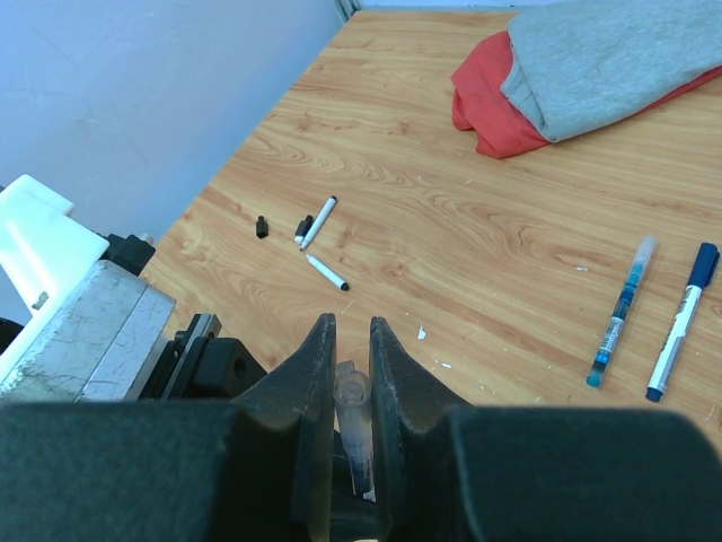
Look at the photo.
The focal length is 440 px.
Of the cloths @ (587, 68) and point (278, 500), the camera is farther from the cloths @ (587, 68).
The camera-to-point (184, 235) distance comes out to 69 centimeters.
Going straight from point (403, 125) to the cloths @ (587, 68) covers 23 centimeters.
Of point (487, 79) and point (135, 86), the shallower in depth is point (487, 79).
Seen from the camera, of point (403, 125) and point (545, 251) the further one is point (403, 125).
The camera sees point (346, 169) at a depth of 61 centimeters.
